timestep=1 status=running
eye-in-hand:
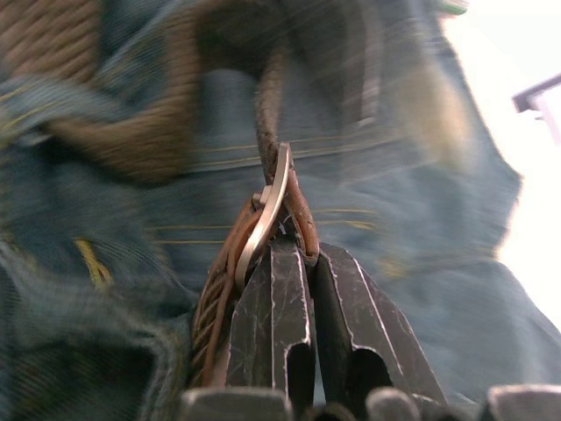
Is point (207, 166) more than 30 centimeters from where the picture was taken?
no
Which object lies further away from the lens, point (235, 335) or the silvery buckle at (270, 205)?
the silvery buckle at (270, 205)
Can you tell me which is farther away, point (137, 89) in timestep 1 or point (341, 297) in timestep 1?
point (137, 89) in timestep 1
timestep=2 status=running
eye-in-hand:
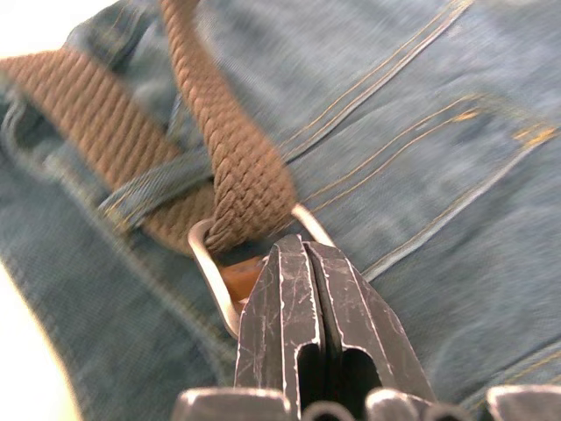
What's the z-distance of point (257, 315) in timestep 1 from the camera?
6.4 centimeters
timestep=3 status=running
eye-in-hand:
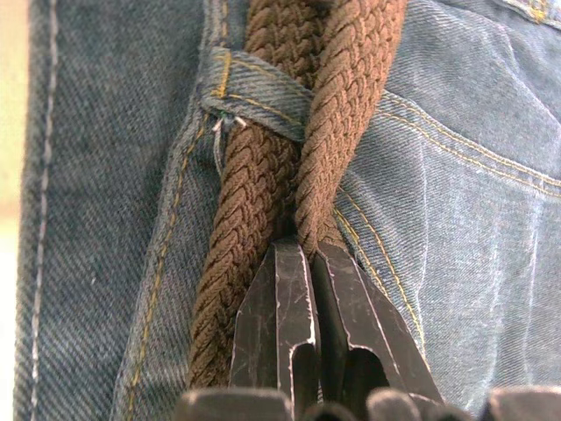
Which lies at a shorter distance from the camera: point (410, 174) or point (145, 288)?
point (145, 288)
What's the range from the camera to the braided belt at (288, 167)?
8.6 centimeters
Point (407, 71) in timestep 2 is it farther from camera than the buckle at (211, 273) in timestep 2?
yes
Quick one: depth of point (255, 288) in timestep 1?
7.1 centimeters
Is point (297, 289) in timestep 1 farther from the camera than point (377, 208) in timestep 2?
no
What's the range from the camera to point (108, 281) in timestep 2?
11.2 centimeters
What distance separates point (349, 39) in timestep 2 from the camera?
18.8 centimeters
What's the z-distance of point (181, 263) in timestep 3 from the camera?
9.0 centimeters
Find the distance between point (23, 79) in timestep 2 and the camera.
12.8 centimeters
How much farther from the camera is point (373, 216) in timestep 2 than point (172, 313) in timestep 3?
4.0 centimeters
